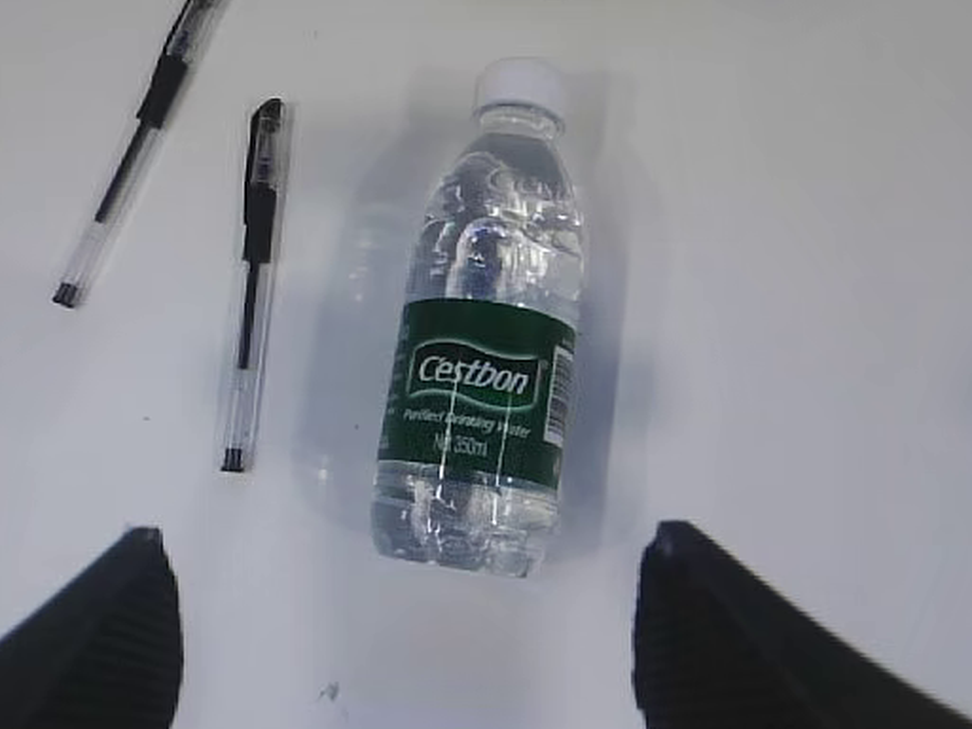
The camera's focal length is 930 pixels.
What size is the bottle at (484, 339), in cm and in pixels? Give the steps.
Physical span ≈ 17.4 cm
Edge pixels: (458, 568), (516, 60)
Span in the image = √((516 - 458)² + (568 - 60)²) = 511 px
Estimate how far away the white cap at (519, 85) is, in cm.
32.0
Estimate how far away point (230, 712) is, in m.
0.331
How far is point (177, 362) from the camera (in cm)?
36.4
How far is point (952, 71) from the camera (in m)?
0.343
